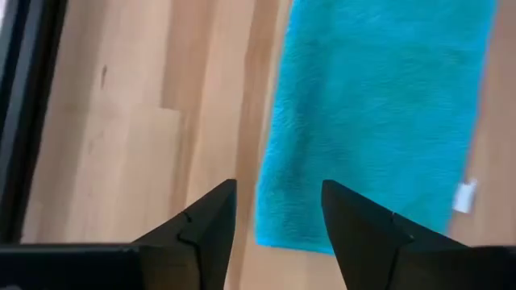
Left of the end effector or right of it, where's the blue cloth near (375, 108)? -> Looks like right.
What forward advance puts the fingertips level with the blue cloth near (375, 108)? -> About 91 millimetres along the axis.
